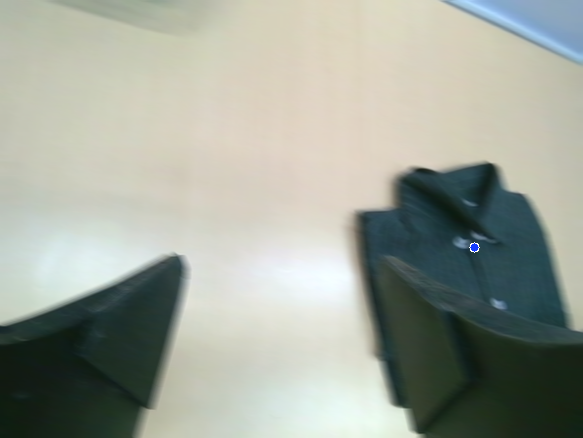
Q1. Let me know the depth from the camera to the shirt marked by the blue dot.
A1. 418 mm

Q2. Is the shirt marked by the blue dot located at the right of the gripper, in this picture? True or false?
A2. True

